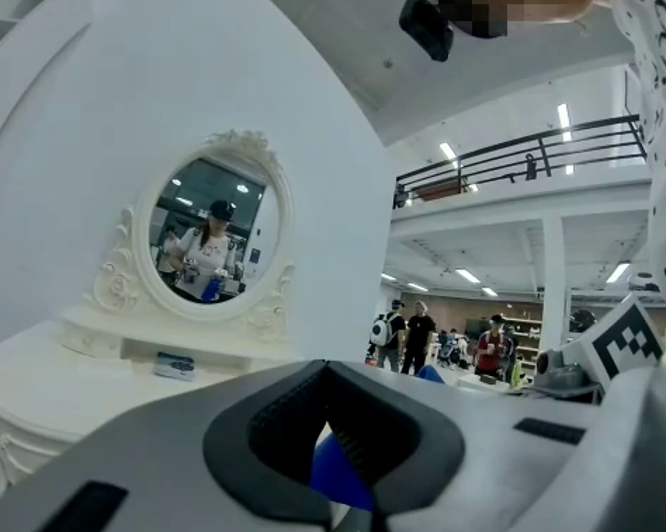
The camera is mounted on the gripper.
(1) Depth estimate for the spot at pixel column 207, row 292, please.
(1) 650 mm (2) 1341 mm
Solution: 1
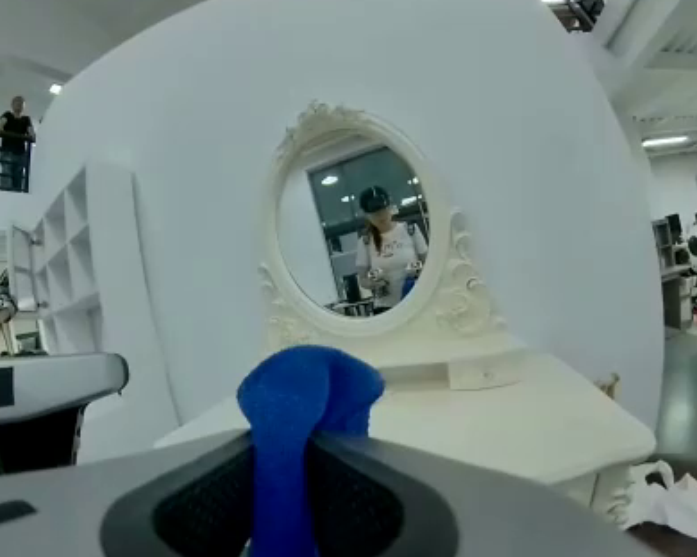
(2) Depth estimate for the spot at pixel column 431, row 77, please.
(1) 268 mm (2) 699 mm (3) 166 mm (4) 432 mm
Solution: 2
